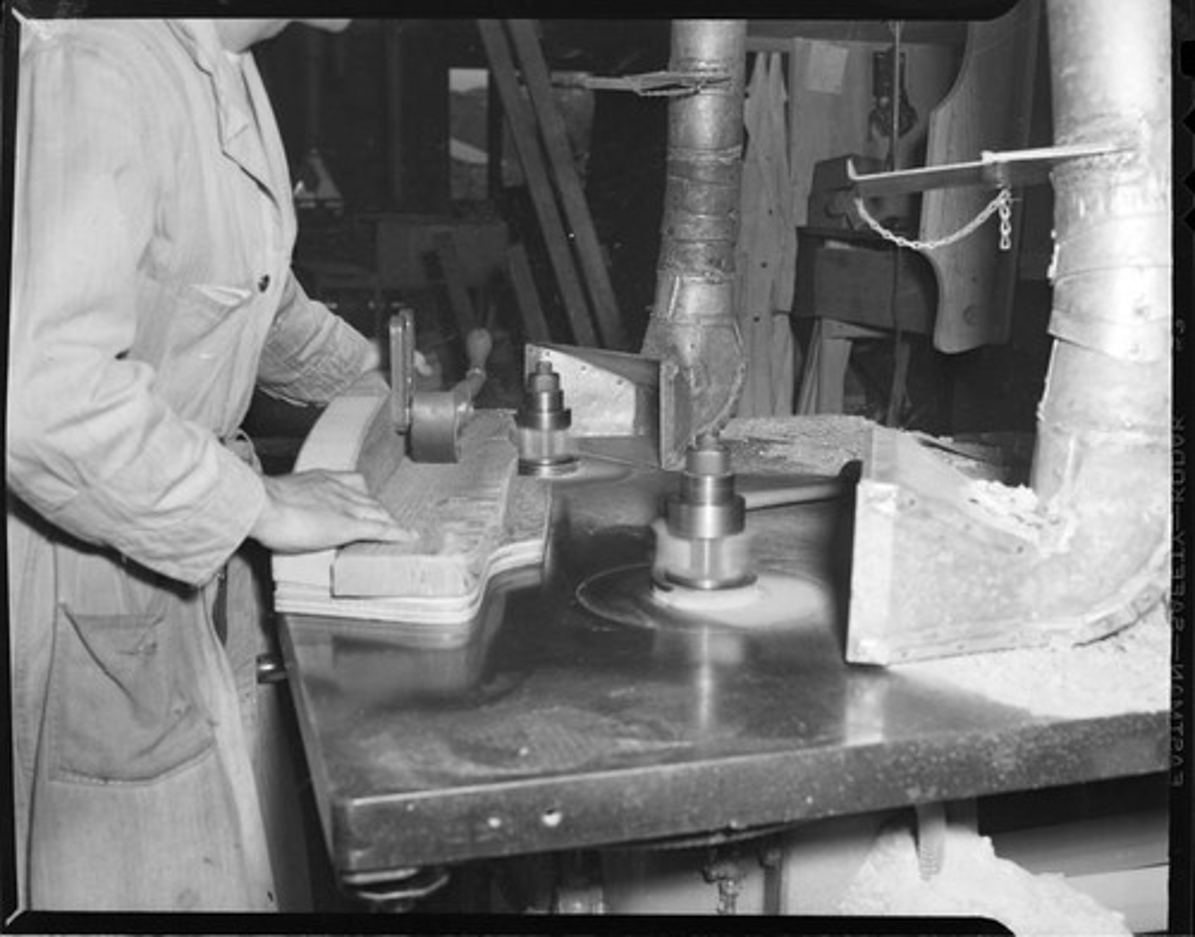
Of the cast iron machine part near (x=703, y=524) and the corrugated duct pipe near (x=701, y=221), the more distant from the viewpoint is the corrugated duct pipe.
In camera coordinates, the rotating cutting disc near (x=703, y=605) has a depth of 2.82 m.
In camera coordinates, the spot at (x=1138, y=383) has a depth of 2.70 m.
